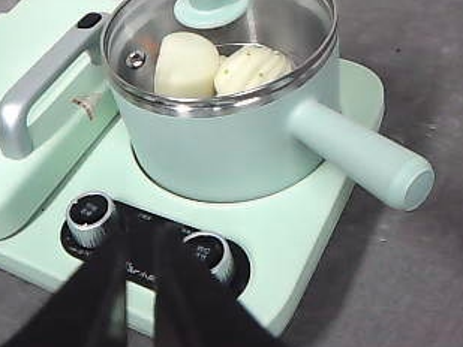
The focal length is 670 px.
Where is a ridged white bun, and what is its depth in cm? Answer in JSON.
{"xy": [249, 71], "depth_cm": 42.6}
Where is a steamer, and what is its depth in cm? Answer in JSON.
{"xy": [231, 138], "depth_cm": 40.5}
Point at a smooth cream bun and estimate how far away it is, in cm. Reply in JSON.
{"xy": [186, 66], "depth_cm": 44.6}
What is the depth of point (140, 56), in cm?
43.7
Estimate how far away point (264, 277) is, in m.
0.398
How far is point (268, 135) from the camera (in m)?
0.407
